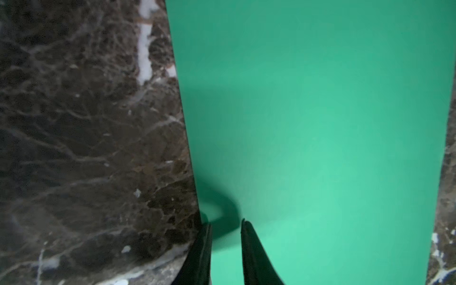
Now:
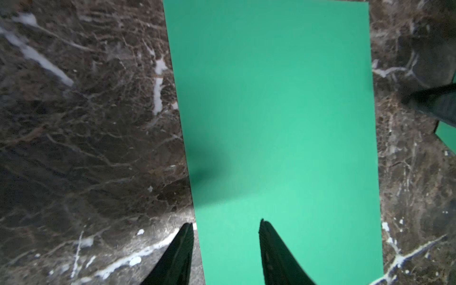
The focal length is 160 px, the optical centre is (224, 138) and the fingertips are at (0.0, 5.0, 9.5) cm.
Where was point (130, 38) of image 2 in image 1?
out of view
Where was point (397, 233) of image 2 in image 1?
[446, 245]
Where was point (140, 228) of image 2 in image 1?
[126, 245]
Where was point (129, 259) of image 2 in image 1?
[112, 283]
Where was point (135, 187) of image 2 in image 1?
[115, 191]
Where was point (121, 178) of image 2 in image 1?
[94, 178]
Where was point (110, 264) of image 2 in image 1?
out of view
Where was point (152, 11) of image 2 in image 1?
out of view
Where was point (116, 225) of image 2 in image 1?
[91, 241]
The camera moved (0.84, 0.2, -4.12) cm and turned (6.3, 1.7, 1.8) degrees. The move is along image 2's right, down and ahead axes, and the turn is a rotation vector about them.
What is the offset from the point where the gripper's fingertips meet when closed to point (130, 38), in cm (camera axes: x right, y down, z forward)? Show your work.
In image 1: out of view, so can't triangulate
Depth ~ 11.3 cm
Right of the camera ~ -6.6 cm
Down from the camera ~ -6.6 cm
Offset = (right, down, depth) - fingertips = (-6.6, -6.6, 11.3) - (0.0, 5.0, 9.5) = (-6.6, -11.6, 1.8) cm
Between the fingers? no
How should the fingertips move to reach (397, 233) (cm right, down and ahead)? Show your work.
In image 1: (446, 245)
Lens distortion: small
Without the rotation = (446, 245) rotated by (-6.3, -1.7, -1.8) degrees = (453, 260)
Disparity in x = 453 - 397 = 56 px
Pixels from centre = 453 - 224 = 229 px
Depth = (focal length * move right - pixels from centre * move ahead) / disparity = (160 * 0.84 - 229 * (-4.12)) / 56 = (134.4 - (-943.48)) / 56 = 1077.88 / 56 = 19.2 cm
Right of the camera ~ 21.0 cm
Down from the camera ~ 10.7 cm
Offset = (right, down, depth) - fingertips = (21.0, 10.7, 19.2) - (0.0, 5.0, 9.5) = (21.0, 5.7, 9.7) cm
Between the fingers? no
